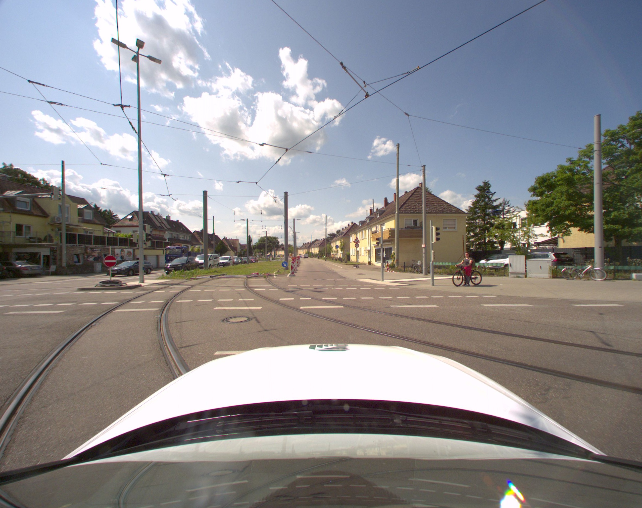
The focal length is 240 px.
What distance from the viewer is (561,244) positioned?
21.5 metres

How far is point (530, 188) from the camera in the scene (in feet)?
58.5

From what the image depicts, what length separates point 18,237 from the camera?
25680mm

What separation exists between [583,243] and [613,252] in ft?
21.5

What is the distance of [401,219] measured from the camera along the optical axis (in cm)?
2783

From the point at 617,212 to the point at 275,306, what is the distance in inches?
795

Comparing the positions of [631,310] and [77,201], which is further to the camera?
[77,201]

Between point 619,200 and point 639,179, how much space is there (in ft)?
10.5

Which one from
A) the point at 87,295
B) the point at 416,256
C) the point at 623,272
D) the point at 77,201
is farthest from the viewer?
the point at 77,201

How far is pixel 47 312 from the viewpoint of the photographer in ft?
22.5

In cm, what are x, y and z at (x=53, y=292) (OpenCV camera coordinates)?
(-1219, 172, 1126)

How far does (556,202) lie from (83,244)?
144ft

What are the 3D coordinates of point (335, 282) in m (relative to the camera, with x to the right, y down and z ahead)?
(0.92, 1.74, 14.90)

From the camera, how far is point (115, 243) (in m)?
31.5

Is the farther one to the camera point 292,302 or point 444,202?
point 444,202

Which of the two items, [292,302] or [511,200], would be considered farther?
[511,200]

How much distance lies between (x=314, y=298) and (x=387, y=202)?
116ft

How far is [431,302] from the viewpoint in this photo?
307 inches

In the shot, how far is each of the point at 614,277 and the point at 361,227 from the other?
3395 cm

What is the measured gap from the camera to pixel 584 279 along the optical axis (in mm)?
13135

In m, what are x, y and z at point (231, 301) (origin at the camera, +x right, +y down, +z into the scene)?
(-3.01, 1.59, 8.24)

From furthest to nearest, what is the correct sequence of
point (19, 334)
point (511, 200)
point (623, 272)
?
point (511, 200) > point (623, 272) > point (19, 334)

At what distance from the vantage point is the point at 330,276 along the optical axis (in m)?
19.7
